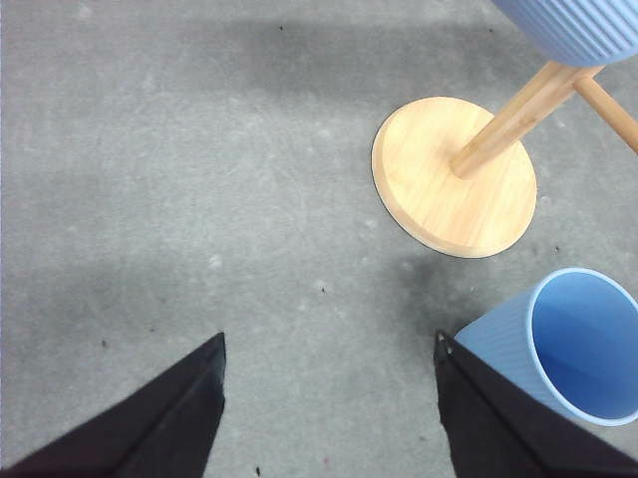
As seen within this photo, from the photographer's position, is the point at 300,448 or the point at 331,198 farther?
the point at 331,198

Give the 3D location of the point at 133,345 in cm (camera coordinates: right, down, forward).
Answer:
(-12.7, 6.8, 29.0)

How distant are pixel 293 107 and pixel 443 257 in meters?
0.178

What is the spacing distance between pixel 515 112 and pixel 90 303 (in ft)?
1.015

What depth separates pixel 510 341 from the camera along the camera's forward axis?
256 mm

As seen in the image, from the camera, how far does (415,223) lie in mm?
362

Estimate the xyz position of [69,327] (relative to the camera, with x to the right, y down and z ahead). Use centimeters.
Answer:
(-16.4, 5.6, 28.5)

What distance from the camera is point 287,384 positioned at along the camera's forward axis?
305mm

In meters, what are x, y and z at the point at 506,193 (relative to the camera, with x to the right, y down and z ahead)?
(0.151, -0.039, 0.393)

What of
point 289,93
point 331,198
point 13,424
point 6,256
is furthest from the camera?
point 289,93

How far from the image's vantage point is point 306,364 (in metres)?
0.313

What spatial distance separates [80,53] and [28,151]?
0.305 feet

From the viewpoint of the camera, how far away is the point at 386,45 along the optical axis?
17.27 inches

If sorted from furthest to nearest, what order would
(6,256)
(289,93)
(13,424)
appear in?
(289,93)
(6,256)
(13,424)

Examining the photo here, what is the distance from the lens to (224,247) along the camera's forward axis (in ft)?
1.077

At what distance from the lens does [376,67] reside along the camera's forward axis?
42.5 centimetres

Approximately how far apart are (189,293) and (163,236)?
0.149 feet

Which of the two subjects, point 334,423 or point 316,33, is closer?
point 334,423

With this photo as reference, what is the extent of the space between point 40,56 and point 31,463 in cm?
37.1

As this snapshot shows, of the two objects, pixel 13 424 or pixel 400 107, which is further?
pixel 400 107

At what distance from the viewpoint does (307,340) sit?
0.319 meters

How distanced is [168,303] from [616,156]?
0.446m

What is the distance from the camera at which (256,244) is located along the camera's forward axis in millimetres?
335
